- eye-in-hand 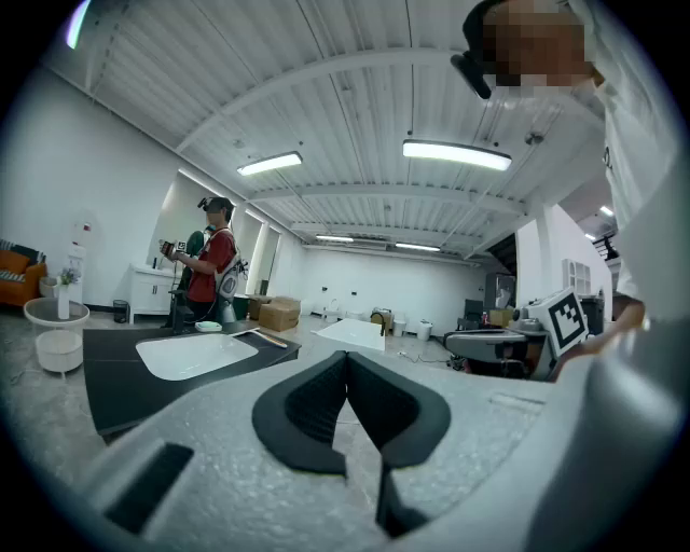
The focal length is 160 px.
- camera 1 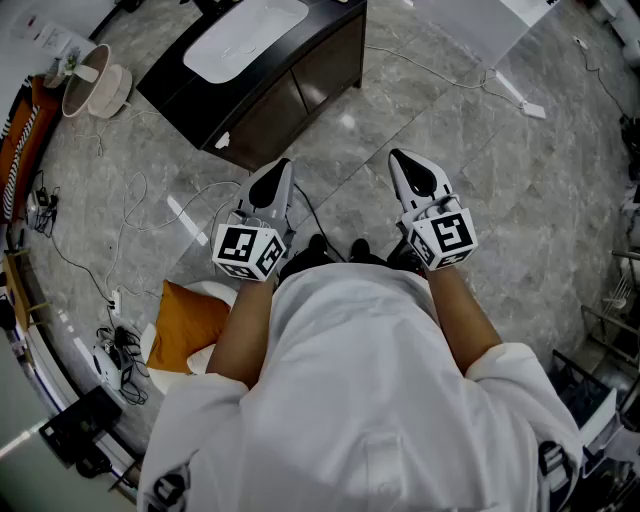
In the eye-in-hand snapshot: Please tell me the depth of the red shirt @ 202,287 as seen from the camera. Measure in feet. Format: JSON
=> {"answer_ft": 3.3}
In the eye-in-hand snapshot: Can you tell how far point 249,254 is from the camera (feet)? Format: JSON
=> {"answer_ft": 13.1}
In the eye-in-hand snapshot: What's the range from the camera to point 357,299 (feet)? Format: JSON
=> {"answer_ft": 16.7}
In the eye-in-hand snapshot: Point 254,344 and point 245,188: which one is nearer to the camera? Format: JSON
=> {"answer": "point 254,344"}
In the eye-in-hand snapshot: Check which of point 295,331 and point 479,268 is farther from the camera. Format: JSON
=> {"answer": "point 479,268"}
